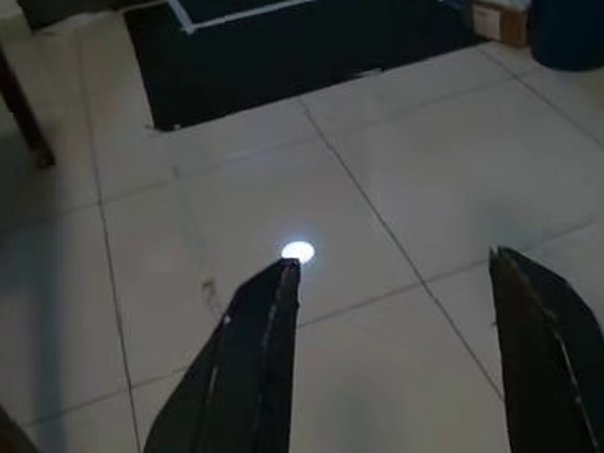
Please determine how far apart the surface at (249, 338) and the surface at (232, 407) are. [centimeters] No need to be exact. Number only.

1

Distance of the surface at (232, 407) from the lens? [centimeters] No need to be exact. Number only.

8

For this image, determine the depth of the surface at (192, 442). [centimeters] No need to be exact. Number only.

7

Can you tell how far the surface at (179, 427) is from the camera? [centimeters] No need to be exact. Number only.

8

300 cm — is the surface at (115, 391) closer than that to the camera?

yes

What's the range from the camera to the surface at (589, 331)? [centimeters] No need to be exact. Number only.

8

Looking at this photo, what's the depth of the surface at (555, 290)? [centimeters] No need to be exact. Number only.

9

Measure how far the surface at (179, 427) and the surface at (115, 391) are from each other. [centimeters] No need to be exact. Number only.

118

